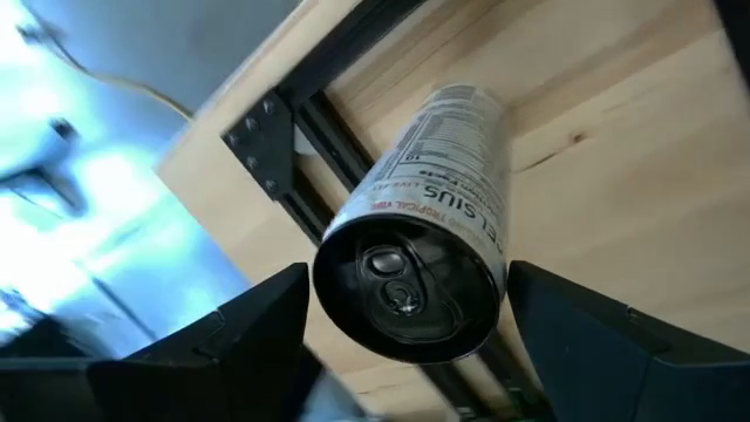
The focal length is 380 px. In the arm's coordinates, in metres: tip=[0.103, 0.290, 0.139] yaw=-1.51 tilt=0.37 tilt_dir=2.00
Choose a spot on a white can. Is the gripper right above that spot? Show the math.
White can: pixel (428, 223)
Going straight down, the gripper lands at: (412, 281)
Error right in the picture ≈ 0.004 m
Error up in the picture ≈ 0.024 m
Picture right, in the arm's axes = (cos(yaw), sin(yaw)) = (cos(-1.51), sin(-1.51)) = (0.061, -0.998)
Picture up, in the arm's axes = (-sin(yaw), cos(yaw)) = (0.998, 0.061)
Move = error right · picture right + error up · picture up = 0.004 · (0.061, -0.998) + 0.024 · (0.998, 0.061) = (0.024, -0.003) m
New position = tip + move = (0.103, 0.290) + (0.024, -0.003) = (0.127, 0.287) m
Distance to move = √(0.024² + (-0.003)²) = 0.024 m
Lined up (within 0.02 m)? 0.024 ≥ 0.02, so no
